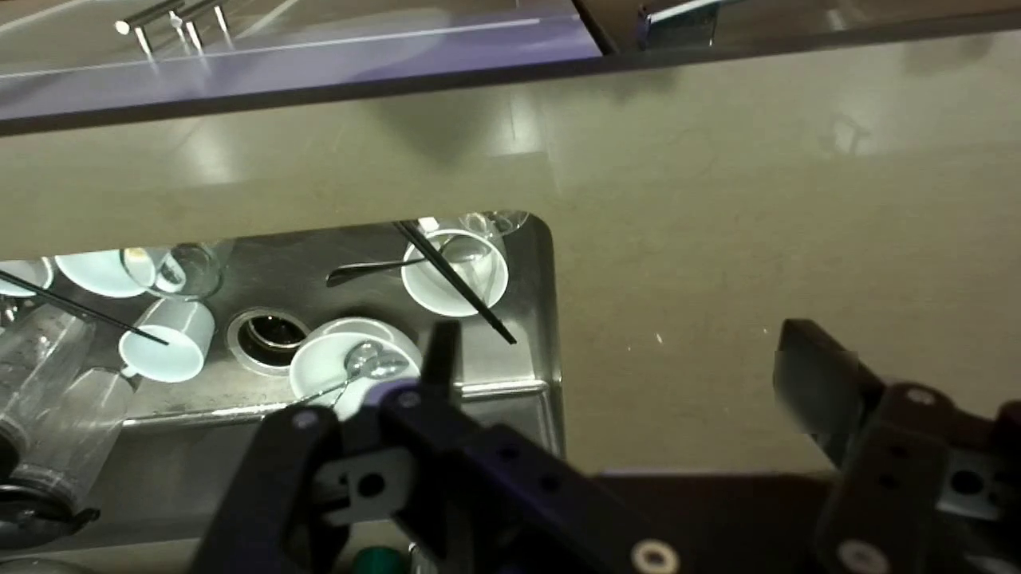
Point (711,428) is 0 centimeters above the work surface.
